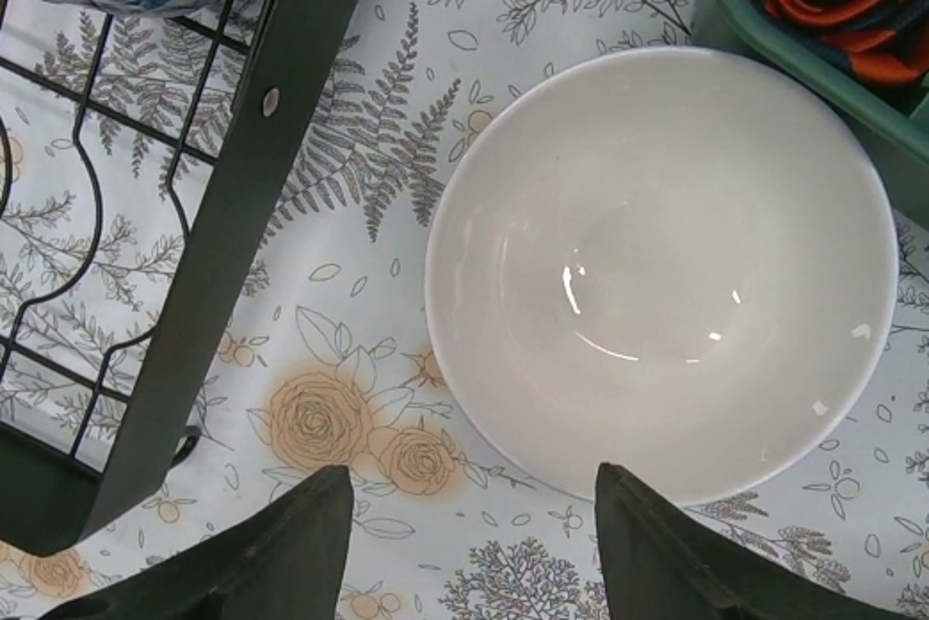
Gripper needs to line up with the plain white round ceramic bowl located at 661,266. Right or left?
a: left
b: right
b

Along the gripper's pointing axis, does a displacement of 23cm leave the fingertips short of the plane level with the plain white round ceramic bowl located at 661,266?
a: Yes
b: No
b

